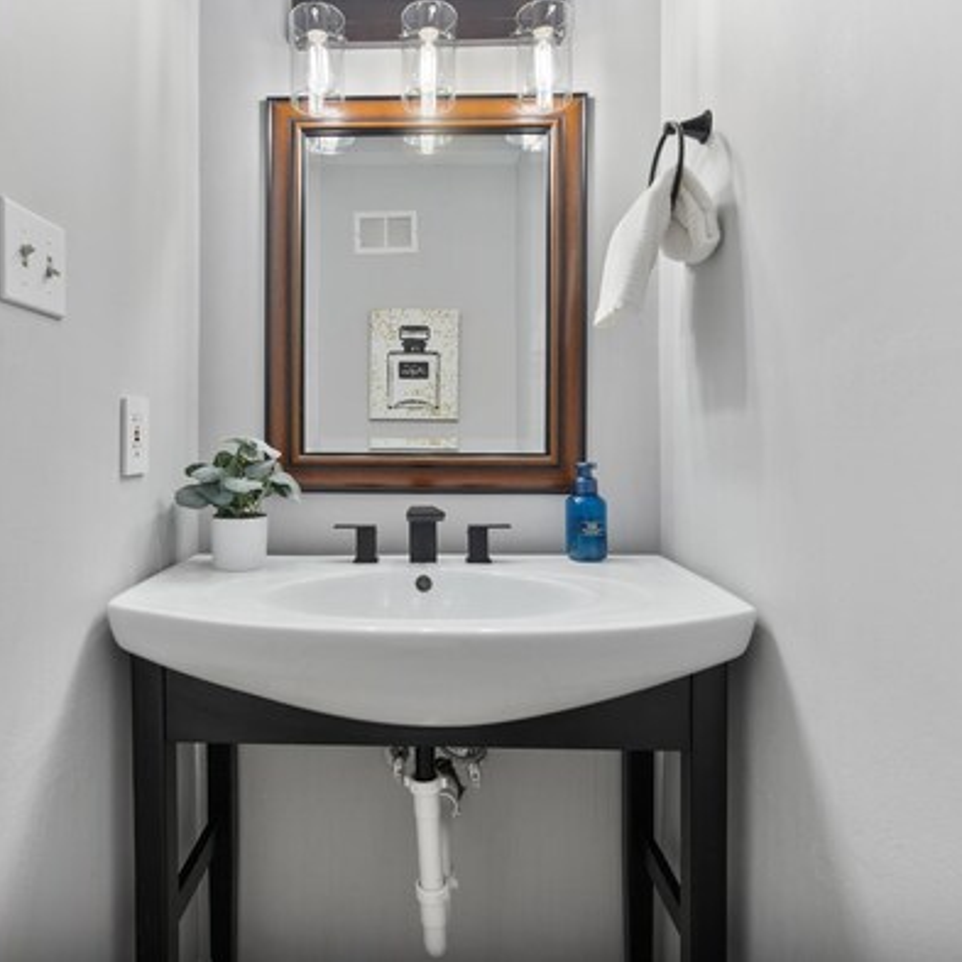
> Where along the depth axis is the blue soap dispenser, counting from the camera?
1.226m
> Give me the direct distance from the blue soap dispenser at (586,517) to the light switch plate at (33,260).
0.843m
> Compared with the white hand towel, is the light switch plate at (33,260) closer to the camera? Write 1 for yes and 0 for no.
1
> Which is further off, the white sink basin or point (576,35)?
point (576,35)
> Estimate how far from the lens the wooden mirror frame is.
1.302m
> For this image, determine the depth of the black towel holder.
1.011m
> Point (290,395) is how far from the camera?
1.317m
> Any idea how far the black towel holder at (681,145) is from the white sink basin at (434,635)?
0.693m
